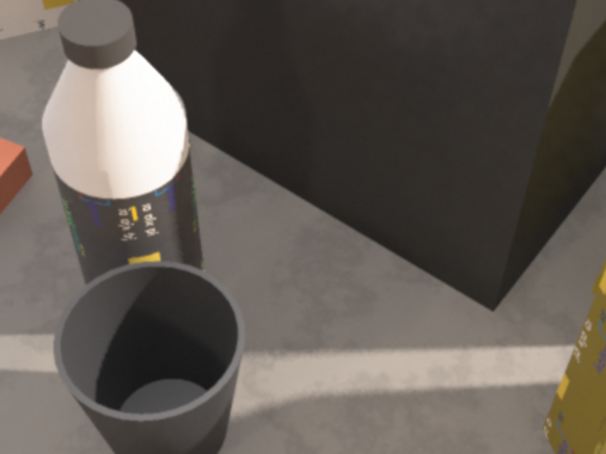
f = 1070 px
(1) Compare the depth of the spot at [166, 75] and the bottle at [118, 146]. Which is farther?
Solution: The spot at [166, 75] is the farther one.
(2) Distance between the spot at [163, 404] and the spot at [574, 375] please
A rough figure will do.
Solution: It's about 21 cm.
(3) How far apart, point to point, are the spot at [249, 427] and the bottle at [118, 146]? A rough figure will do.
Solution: Somewhere around 16 cm.
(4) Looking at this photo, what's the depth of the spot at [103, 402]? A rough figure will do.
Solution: About 52 cm.
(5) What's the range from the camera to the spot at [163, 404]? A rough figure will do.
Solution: The depth is 55 cm.
